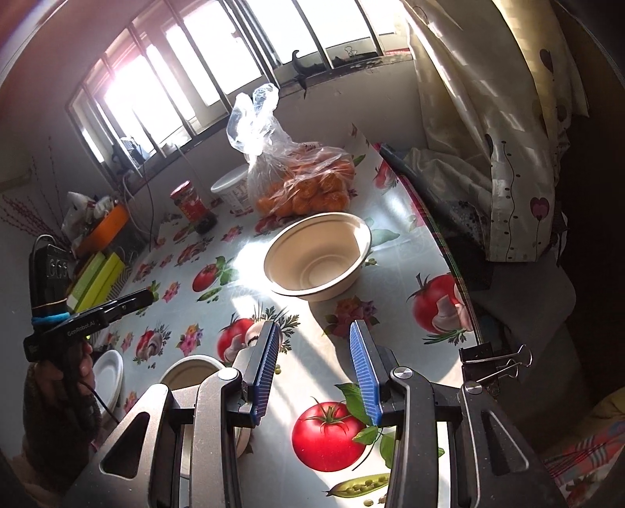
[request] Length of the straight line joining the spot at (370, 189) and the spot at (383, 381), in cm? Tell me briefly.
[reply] ~37.9 cm
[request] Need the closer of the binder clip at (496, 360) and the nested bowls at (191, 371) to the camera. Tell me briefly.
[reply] It looks like the binder clip is nearer.
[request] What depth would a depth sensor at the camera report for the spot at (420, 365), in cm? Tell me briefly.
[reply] Maybe 18.5 cm.
